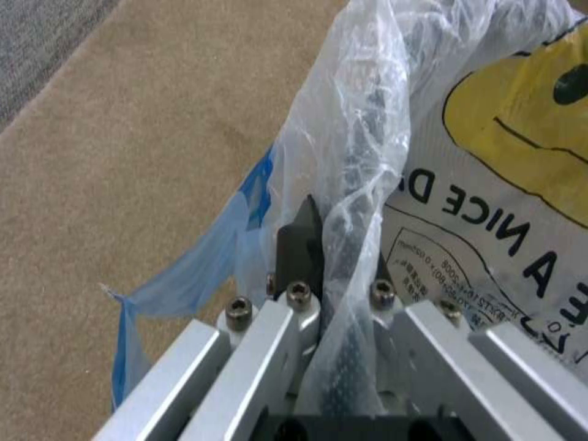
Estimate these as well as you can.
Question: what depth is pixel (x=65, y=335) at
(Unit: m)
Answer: 0.329 meters

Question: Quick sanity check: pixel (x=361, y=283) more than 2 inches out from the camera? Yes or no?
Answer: yes

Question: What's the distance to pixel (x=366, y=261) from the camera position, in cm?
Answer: 10.0 centimeters

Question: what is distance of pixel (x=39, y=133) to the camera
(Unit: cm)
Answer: 38.1 centimeters

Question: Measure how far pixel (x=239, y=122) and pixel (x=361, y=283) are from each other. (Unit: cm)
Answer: 41.1 centimeters

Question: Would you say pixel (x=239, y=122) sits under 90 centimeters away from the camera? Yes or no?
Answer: yes

